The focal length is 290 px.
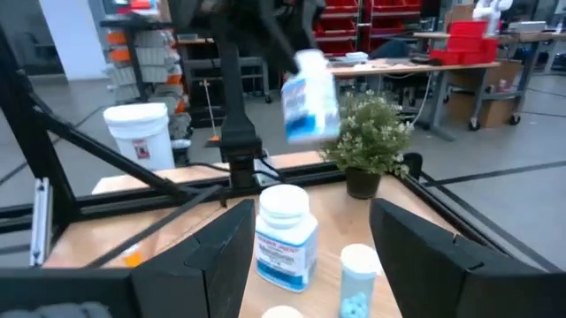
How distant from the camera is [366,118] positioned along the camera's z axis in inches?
20.03

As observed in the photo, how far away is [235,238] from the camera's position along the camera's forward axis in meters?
0.08

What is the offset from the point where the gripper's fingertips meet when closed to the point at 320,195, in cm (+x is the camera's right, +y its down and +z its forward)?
(7.0, 5.9, 52.1)

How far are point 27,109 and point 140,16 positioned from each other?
214.5 centimetres

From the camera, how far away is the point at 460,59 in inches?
98.23

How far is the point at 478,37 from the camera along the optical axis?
8.072ft

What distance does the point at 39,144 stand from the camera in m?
0.49

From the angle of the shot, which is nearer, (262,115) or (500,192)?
(500,192)

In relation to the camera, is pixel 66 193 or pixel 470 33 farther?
pixel 470 33

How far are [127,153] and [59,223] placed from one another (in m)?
1.82

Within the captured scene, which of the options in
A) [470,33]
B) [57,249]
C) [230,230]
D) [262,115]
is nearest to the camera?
[230,230]

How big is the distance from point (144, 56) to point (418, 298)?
8.576 ft

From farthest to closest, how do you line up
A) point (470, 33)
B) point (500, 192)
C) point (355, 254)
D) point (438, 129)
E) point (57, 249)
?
point (438, 129) → point (470, 33) → point (500, 192) → point (57, 249) → point (355, 254)

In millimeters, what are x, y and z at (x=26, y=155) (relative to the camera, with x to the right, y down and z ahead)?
(-451, -9, 494)

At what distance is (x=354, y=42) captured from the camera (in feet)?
13.73

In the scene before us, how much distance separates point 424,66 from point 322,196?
2417 mm

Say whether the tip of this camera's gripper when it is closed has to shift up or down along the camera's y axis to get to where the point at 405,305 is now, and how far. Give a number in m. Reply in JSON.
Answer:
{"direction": "down", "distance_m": 0.023}

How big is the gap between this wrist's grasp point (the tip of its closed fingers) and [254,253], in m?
0.19

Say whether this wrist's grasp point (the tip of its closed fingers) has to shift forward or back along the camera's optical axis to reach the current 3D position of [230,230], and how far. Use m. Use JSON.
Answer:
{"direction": "back", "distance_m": 0.032}

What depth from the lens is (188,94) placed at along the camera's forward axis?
11.485 feet

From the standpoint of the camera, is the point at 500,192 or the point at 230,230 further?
the point at 500,192

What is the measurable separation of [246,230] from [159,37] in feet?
8.82

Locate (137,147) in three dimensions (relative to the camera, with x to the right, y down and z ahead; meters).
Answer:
(-1.109, -0.093, 2.152)

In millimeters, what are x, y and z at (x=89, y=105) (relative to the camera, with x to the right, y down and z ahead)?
(-2803, -790, 4080)

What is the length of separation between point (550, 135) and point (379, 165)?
3441 millimetres

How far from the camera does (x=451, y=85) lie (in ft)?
10.48

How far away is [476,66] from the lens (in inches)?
99.69
